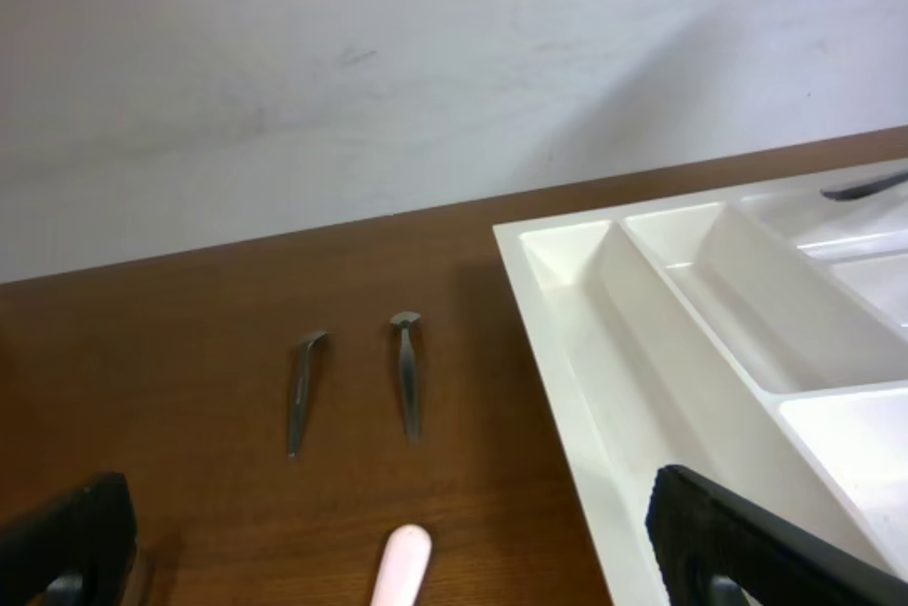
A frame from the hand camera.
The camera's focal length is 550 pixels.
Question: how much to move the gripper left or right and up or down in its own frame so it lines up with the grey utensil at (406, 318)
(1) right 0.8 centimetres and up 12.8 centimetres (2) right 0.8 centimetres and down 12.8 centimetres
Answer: (2)

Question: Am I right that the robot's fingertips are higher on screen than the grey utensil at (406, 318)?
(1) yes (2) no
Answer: (2)

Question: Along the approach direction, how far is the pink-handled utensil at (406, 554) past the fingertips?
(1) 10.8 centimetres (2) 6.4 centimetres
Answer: (1)

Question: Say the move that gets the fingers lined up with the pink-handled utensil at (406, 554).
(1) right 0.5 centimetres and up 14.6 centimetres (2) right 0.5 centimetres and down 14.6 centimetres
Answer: (2)

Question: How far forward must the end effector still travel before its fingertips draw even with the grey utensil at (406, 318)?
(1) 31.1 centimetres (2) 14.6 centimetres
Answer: (1)

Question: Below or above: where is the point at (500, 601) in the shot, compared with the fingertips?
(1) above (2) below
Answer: (2)

